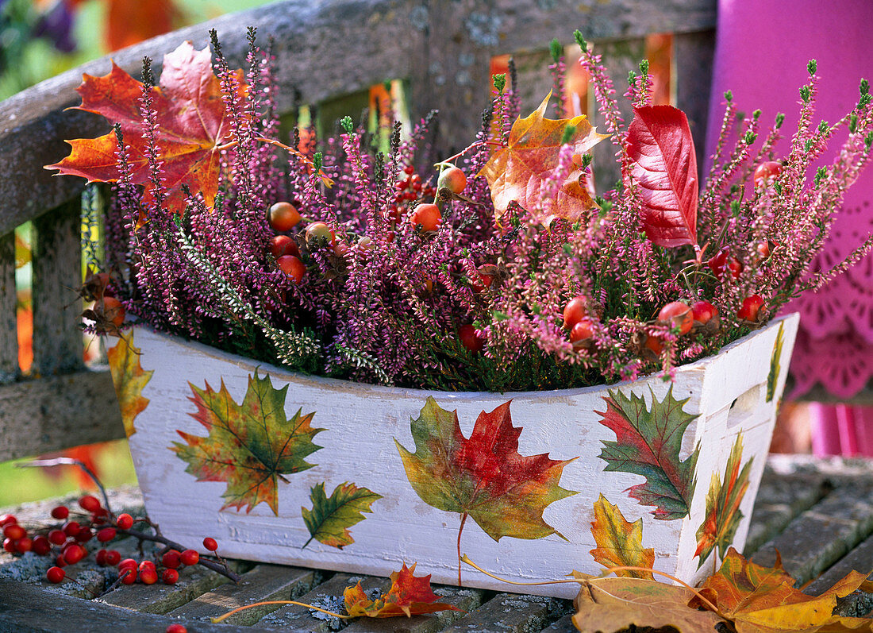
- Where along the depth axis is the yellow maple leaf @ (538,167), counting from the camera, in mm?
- 701 mm
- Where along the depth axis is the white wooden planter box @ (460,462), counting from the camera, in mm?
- 731 mm
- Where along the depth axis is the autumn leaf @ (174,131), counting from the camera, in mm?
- 758 mm
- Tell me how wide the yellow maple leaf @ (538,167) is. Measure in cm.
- 7.7 cm
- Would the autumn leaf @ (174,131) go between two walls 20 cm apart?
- Yes
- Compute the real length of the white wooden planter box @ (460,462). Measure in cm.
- 39.2 cm
